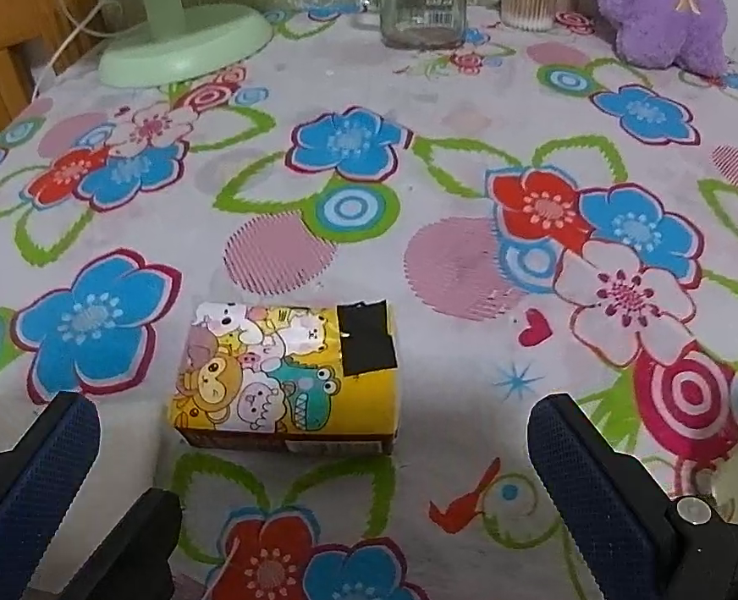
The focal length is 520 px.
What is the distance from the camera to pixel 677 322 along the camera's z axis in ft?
0.66

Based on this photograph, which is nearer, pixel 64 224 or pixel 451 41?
pixel 64 224

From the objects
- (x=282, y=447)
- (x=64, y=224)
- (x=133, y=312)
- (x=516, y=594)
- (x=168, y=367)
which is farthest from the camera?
(x=64, y=224)

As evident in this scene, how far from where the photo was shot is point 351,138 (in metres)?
0.30

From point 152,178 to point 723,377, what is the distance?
0.32 m

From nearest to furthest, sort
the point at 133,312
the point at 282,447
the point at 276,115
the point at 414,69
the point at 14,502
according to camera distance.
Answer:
the point at 14,502
the point at 282,447
the point at 133,312
the point at 276,115
the point at 414,69

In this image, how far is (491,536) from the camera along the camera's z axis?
150mm

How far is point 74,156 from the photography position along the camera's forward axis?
315mm

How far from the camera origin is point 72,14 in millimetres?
458

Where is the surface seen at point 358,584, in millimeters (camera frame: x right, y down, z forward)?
(-1, 87, 142)

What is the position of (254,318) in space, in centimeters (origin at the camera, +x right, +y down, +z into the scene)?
(-4.0, 0.7, 18.1)

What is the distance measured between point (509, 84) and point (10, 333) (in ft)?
1.17

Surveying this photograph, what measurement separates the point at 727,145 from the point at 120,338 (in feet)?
1.28

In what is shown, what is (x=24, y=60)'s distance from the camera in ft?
1.72

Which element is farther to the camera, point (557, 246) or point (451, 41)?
point (451, 41)

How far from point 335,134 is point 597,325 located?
192 mm

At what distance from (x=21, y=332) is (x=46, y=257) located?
53mm

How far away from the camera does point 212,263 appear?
237 mm

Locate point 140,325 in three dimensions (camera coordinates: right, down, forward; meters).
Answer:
(-0.099, 0.012, 0.211)

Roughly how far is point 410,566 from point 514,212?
17.3 centimetres

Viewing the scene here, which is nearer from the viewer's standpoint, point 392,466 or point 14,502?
point 14,502

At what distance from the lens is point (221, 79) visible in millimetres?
378

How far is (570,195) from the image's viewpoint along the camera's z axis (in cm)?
25.9
